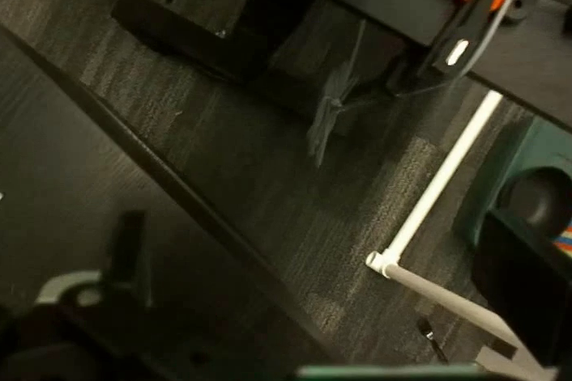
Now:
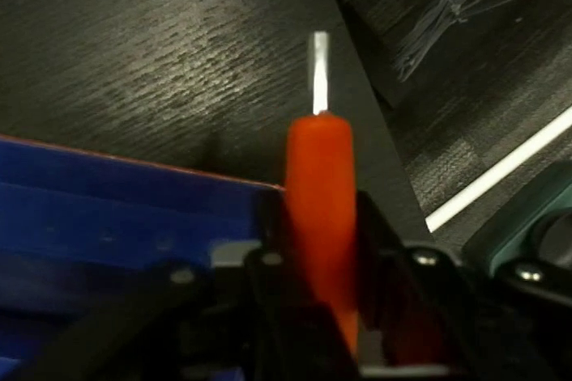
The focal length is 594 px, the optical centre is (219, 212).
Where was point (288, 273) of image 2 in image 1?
on the gripper
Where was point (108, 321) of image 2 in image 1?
on the gripper
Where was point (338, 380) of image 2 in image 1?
on the gripper
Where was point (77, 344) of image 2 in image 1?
on the gripper
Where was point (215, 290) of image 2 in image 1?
on the gripper
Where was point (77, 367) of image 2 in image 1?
on the gripper
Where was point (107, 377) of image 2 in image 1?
on the gripper
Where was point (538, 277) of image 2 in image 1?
on the gripper
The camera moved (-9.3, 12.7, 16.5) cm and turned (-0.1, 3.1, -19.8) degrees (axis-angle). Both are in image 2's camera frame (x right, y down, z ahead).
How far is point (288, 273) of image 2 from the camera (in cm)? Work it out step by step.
Same point in image 1: it moves with the camera, so can't triangulate
Depth by eye ~ 12.0 cm
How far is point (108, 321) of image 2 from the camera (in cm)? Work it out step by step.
Same point in image 1: it moves with the camera, so can't triangulate
Depth by eye ~ 10.8 cm
